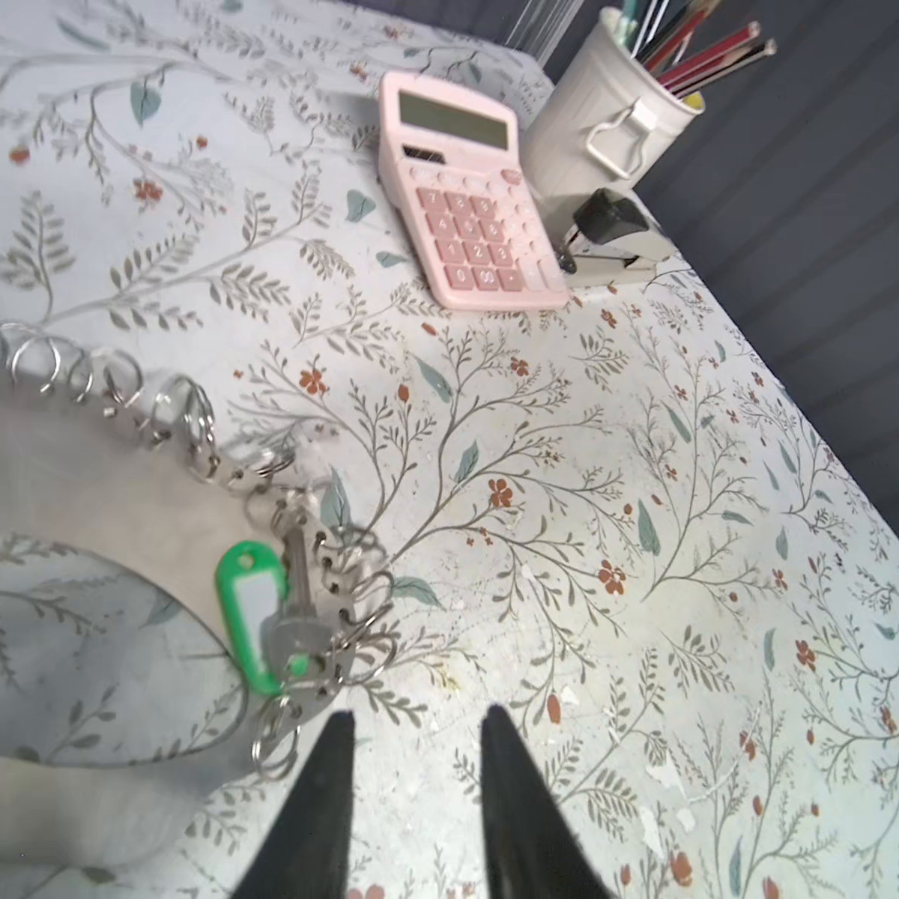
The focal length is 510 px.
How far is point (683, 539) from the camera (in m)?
0.313
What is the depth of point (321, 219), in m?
0.284
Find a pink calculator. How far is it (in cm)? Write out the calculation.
Position in the image: (452, 176)
Edges: (426, 76), (497, 310)
Size in the image = sqrt((497 - 426)^2 + (310 - 76)^2) = 245 px
Actual size ≈ 15.2 cm
Depth = focal length * actual size / size in the image = 510 * 15.2 / 245 = 31.6 cm
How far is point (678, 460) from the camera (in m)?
0.351
